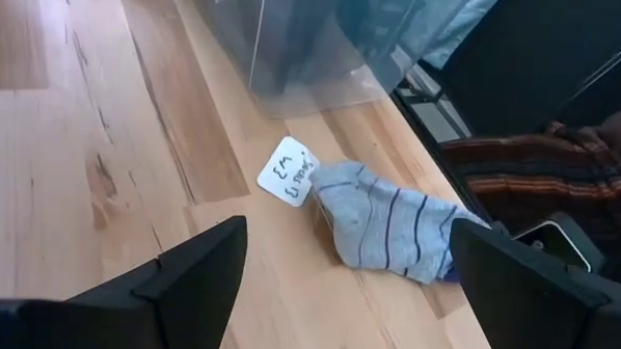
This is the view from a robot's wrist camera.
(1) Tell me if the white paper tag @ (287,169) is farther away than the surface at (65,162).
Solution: Yep
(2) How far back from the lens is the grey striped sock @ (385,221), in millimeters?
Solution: Estimated at 246 millimeters.
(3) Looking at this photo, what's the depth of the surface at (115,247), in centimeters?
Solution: Its depth is about 18.4 centimeters.
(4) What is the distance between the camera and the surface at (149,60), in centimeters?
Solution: It's roughly 27.4 centimeters from the lens.
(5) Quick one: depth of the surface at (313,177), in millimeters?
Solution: The depth is 222 millimeters.
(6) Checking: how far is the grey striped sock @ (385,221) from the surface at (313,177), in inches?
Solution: Close to 2.7 inches.
